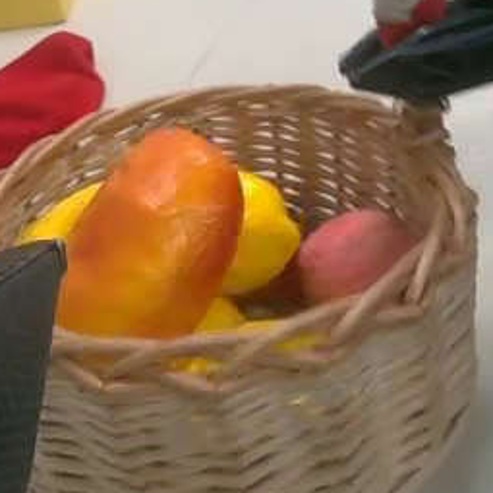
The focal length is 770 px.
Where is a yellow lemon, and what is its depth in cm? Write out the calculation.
Position in the image: (269, 238)
Endpoints: (257, 287), (274, 184)
Apparent size = √((274 - 257)² + (287 - 184)²) = 104 px
Physical size ≈ 4.6 cm
Distance = focal length · physical size / apparent size = 770 · 4.6 / 104 = 34.1 cm
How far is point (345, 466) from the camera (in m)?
0.236
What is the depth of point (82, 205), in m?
0.318
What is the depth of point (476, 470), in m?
0.296
